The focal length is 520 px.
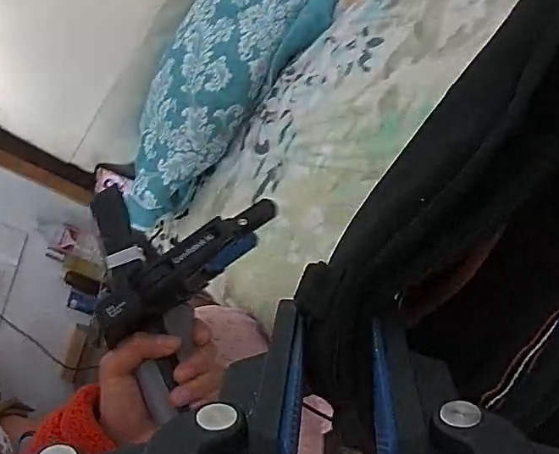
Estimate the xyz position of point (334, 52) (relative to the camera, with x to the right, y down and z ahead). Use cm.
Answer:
(6.8, -22.3, 63.9)

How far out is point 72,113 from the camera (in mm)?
958

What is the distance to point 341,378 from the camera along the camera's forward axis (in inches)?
4.77

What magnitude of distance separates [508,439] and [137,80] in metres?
1.022

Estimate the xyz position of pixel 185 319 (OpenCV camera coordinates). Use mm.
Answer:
(-73, 72, 392)

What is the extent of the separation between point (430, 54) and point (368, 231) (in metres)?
0.404

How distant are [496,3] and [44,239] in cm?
107.0

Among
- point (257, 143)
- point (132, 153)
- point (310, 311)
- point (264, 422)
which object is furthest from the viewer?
point (132, 153)

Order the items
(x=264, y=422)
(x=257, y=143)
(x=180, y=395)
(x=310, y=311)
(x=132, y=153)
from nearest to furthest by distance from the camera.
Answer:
1. (x=264, y=422)
2. (x=310, y=311)
3. (x=180, y=395)
4. (x=257, y=143)
5. (x=132, y=153)

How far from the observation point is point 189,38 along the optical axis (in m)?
0.867

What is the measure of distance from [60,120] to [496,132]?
99.8 cm

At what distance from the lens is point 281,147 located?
666 mm

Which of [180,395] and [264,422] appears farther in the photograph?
[180,395]

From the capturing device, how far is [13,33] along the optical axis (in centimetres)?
86.1

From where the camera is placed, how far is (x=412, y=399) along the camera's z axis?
82 mm

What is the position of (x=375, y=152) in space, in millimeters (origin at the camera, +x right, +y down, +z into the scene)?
(90, -70, 479)

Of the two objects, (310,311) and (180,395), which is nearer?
(310,311)

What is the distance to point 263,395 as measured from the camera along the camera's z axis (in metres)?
0.086

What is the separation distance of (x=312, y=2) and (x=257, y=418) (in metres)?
0.767

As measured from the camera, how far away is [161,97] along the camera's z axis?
0.865 metres

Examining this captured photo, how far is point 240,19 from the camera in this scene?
0.809 m

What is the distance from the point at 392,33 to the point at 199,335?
37.5 cm
